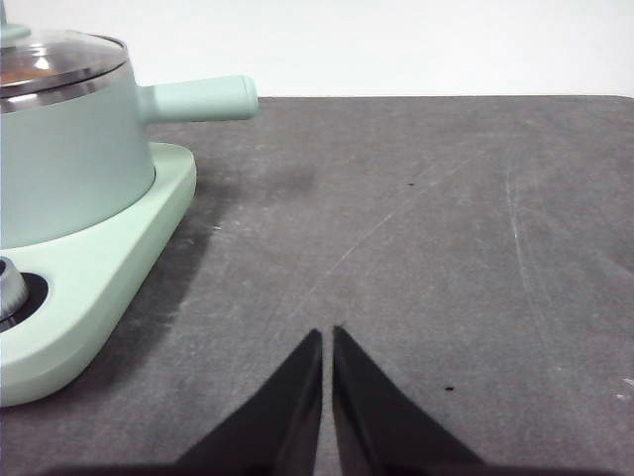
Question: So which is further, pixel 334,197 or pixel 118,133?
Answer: pixel 334,197

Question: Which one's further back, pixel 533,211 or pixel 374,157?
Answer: pixel 374,157

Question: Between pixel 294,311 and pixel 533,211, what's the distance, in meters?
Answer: 0.244 m

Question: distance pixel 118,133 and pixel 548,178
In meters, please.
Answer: 0.397 m

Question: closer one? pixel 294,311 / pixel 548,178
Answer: pixel 294,311

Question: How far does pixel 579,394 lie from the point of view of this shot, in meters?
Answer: 0.244 m

